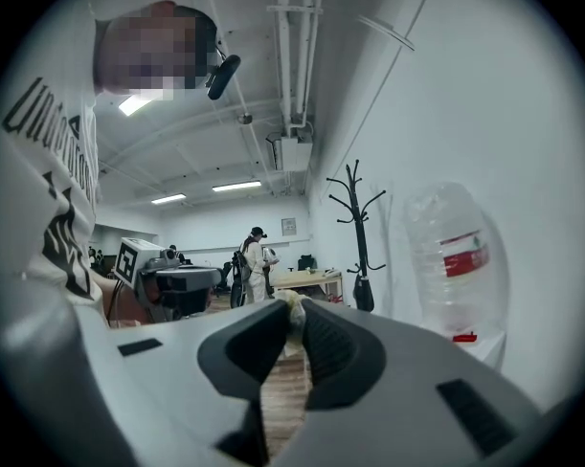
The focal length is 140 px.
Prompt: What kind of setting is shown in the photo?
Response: An indoor workspace with white walls

Prompt: Tell me how far into the scene pixel 295,148 sits, measured from the camera. Answer in meters. Tell me briefly.
Response: The depth is 2.22 m.

Prompt: Tell me by how much pixel 293,122 is farther from the camera than the coat stand at pixel 360,234. Answer in meters. Tell me briefly.
Response: Just about 0.77 m.

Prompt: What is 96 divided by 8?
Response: 12

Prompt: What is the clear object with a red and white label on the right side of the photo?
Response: A large plastic bottle

Prompt: Camera distance of pixel 206,233? Answer in meters. Tell me briefly.
Response: It's 4.47 m away.

Prompt: dist the coat stand at pixel 360,234 to pixel 282,233? Answer in meters. Tell me briefly.
Response: About 3.86 m apart.

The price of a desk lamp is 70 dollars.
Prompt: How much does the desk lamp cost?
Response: 70 dollars

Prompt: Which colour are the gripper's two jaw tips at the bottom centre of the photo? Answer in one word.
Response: Black

